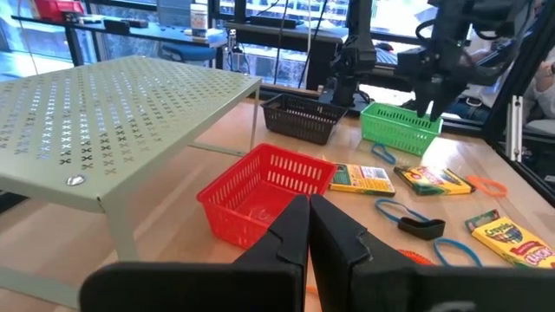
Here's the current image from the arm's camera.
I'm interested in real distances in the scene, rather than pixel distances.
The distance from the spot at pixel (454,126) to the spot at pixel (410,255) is 0.51 meters.
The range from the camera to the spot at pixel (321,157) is 0.51 meters.
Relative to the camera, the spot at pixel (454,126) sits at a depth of 0.69 meters.
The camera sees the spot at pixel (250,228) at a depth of 0.27 meters.
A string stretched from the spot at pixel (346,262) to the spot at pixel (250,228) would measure 0.22 meters.
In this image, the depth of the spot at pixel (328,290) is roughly 0.08 meters.
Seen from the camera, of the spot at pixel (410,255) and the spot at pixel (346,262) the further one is the spot at pixel (410,255).
